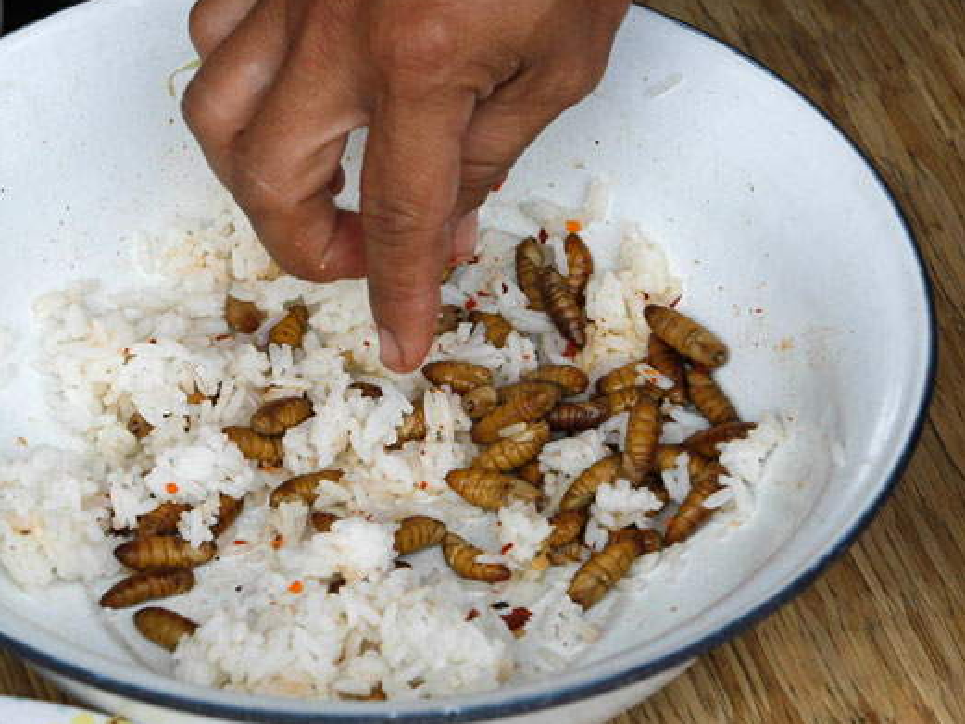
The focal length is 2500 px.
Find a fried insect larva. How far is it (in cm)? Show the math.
Position in the image: (162, 552)
Edges: (113, 552), (213, 552)
Span in the image = 213 - 113 = 100 px
Actual span ≈ 2.5 cm
Depth = focal length * actual span / span in the image = 2500 * 2.5 / 100 = 62.5 cm
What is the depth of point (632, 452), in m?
0.638
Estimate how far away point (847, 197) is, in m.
0.631
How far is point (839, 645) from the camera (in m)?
0.637
